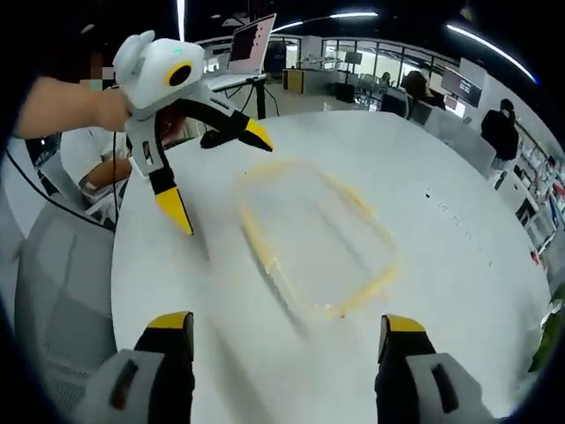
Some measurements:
Could you check which is nearer to the camera, the point at <252, 261> or the point at <262, 325>? Answer in a sentence.
Answer:
Looking at the point at <252, 261> and the point at <262, 325>, what sits nearer the lens is the point at <262, 325>.
how much farther is the point at <353, 226> compared to the point at <320, 307>
A rough figure will do. Answer in a sentence.
Answer:
From the camera, the point at <353, 226> is more distant than the point at <320, 307> by 7 centimetres.
Give me the direct distance from the point at <262, 325> to the point at <320, 307>. A rough figure will do. Answer in a sentence.
Answer:
The Euclidean distance from the point at <262, 325> to the point at <320, 307> measures 6 centimetres.
